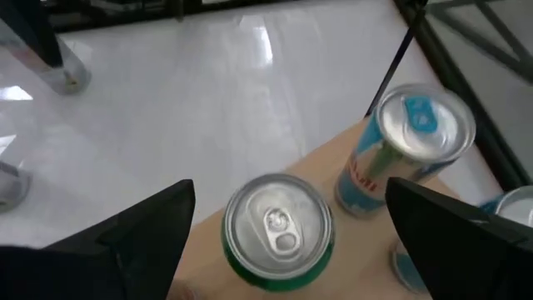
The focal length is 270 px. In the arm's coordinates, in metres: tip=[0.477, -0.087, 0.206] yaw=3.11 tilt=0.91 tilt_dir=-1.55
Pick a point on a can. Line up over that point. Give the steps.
Can: at (278, 236)
Spot straight below the gripper: (291, 222)
Gap right in the image: about -0.007 m
Gap up in the image: about -0.007 m
Image right, in the arm's axes = (cos(yaw), sin(yaw)) = (cos(3.11), sin(3.11)) = (-1.000, 0.032)
Image up, in the arm's axes = (-sin(yaw), cos(yaw)) = (-0.032, -1.000)
Move = gap right * image right + gap up * image up = -0.007 * (-1.000, 0.032) + (-0.007) * (-0.032, -1.000) = (0.007, 0.007) m
Goal = tip + move = (0.477, -0.087) + (0.007, 0.007) = (0.484, -0.080) m
Distance to move = sqrt(0.007^2 + 0.007^2) = 0.010 m
Lined up before moving (within 0.02 m)? 0.010 < 0.02, so yes
